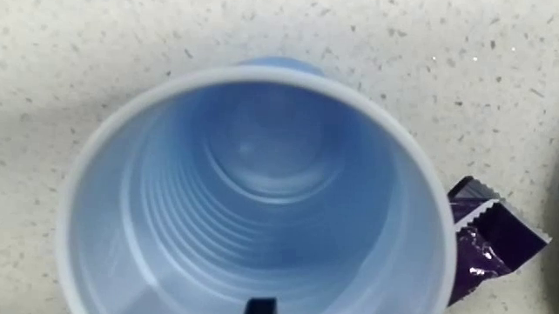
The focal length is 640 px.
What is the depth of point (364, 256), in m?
0.199
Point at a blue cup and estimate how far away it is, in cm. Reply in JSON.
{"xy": [256, 192], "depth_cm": 26.1}
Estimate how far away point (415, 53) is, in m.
0.241
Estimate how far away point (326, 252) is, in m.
0.219
